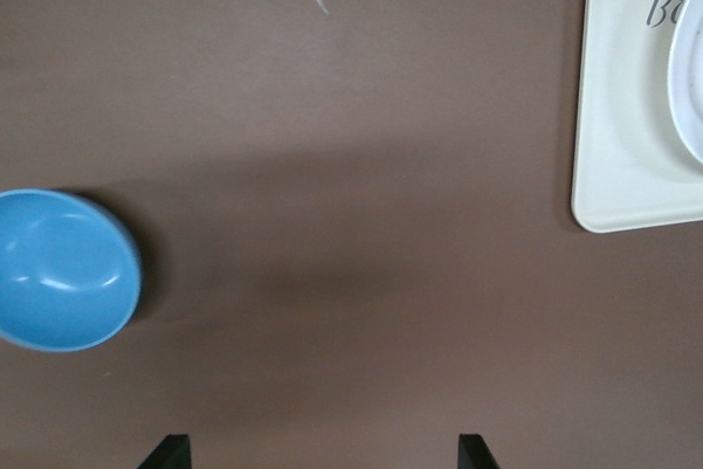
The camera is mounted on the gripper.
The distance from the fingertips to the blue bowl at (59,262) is 34.3 cm.
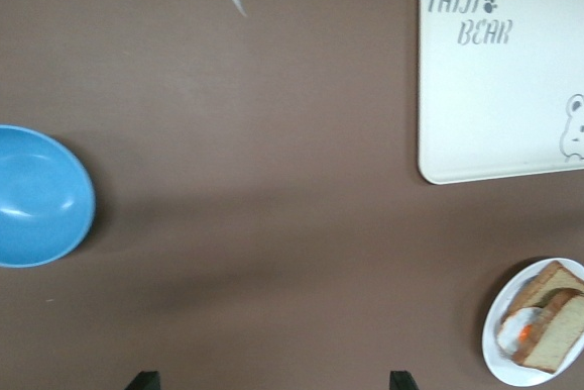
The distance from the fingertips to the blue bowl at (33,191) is 37.7 cm.
